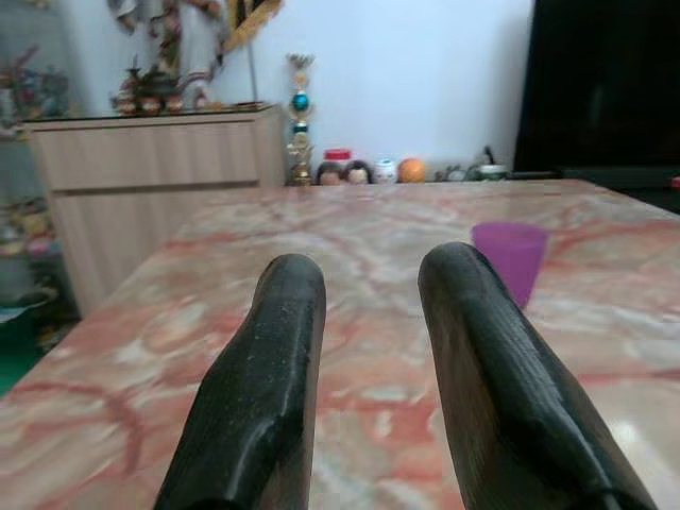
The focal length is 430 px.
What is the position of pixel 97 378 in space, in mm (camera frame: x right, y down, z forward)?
(-207, 103, 365)

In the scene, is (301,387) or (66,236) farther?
(66,236)

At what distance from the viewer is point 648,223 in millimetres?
701

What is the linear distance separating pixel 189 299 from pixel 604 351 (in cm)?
41.8

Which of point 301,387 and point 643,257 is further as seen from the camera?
point 643,257

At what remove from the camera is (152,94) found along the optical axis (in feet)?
3.72

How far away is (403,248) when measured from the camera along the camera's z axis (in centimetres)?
62.5

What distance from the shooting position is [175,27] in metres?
1.34

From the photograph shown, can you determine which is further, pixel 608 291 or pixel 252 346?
pixel 608 291

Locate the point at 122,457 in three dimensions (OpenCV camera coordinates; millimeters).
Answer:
(-145, 132, 286)

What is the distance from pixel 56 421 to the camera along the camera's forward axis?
319 millimetres

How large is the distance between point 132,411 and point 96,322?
16.5cm

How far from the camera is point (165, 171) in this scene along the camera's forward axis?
113.2 centimetres

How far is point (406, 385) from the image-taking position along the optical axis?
13.41 inches

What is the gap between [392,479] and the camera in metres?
0.26

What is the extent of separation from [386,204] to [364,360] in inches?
20.77

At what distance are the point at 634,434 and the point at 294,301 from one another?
311mm
